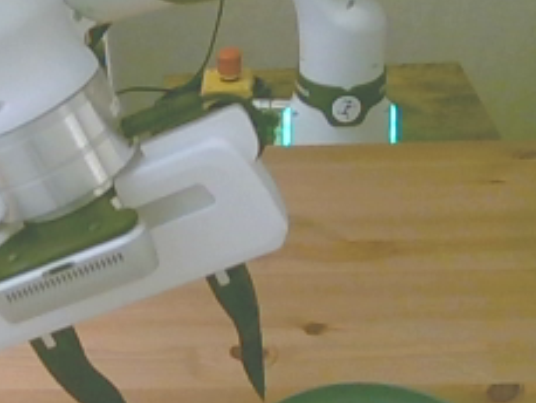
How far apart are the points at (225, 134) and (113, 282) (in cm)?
10.4
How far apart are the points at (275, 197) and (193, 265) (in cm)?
5.8
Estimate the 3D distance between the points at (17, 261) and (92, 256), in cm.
4.2
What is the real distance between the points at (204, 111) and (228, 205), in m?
0.05
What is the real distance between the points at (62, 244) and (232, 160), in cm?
10.6
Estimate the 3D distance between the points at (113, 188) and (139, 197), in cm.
1.5
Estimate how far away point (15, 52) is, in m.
0.42
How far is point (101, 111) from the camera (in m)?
0.46
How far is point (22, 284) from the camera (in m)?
0.51
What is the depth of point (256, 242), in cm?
48.7
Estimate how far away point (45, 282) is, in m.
0.51
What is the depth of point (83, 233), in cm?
49.1
